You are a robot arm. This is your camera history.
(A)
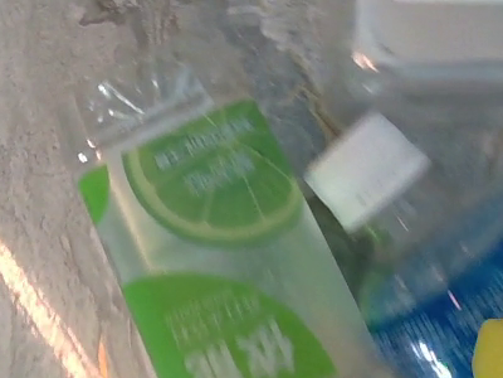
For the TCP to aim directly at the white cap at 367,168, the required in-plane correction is 37 mm right and 14 mm up.
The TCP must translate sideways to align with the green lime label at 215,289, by 4 mm left.
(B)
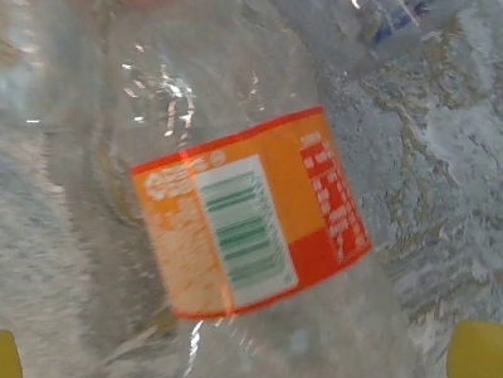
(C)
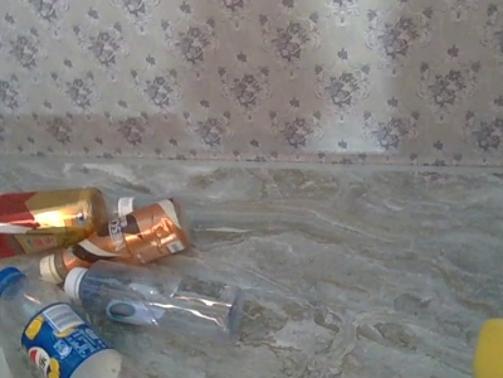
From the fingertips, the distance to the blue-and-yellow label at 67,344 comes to 377 mm.
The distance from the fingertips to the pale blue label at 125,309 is 414 mm.
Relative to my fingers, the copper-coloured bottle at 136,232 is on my left.
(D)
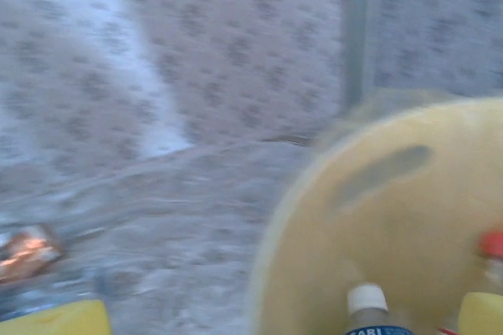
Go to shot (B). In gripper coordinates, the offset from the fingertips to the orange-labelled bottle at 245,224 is 3 mm right, 10 mm up and 28 mm forward.
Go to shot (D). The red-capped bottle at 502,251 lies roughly 242 mm from the fingertips.
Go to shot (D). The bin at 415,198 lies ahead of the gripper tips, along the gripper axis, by 160 mm.
